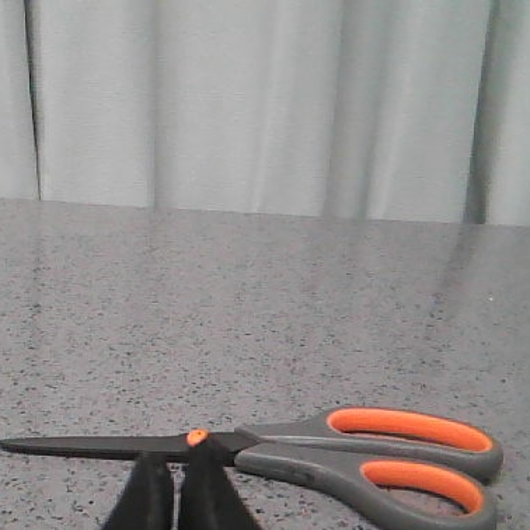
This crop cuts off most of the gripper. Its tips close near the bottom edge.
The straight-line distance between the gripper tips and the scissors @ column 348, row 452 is 18.0cm.
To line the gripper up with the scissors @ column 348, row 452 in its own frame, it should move 7.1cm to the right and 8.1cm down.
